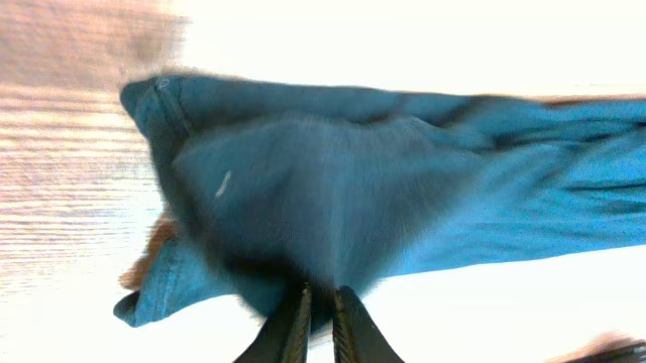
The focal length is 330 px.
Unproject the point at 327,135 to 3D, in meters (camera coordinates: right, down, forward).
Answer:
(0.002, -0.031, 0.216)

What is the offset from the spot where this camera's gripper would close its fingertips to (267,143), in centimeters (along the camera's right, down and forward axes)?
(-3.4, -5.8, 11.0)

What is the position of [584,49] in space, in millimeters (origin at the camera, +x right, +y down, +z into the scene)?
(205, -104, 255)

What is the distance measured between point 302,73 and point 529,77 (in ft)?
0.589

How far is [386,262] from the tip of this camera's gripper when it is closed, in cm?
18.7

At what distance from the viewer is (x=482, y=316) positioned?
375mm

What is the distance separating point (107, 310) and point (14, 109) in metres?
0.142

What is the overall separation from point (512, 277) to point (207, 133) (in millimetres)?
350

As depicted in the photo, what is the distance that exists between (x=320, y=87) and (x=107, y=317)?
219 millimetres

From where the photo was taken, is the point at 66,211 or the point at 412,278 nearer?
the point at 66,211

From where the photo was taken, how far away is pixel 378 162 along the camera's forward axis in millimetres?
234

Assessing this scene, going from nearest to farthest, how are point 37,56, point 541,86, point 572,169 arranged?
point 37,56 < point 541,86 < point 572,169

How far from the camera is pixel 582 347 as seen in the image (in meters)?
0.495

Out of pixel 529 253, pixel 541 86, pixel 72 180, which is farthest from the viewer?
pixel 529 253

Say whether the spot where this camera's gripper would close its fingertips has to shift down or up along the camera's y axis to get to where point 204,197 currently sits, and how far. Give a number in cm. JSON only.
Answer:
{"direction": "up", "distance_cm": 2.4}

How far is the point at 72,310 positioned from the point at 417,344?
1.055ft

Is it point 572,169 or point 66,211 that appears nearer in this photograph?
point 66,211

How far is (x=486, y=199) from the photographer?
0.277 meters

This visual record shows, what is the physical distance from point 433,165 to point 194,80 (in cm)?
17.4

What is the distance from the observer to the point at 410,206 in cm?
25.6

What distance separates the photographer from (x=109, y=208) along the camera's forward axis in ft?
0.654

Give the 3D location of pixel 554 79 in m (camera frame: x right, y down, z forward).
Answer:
(0.183, -0.082, 0.258)

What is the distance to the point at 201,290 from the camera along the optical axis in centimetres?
23.1

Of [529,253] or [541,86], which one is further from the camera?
[529,253]

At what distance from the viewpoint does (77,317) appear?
0.735 ft

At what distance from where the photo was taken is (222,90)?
7.46 inches

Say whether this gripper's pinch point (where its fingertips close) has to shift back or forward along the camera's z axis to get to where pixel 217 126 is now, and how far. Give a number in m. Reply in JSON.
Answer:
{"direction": "forward", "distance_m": 0.102}
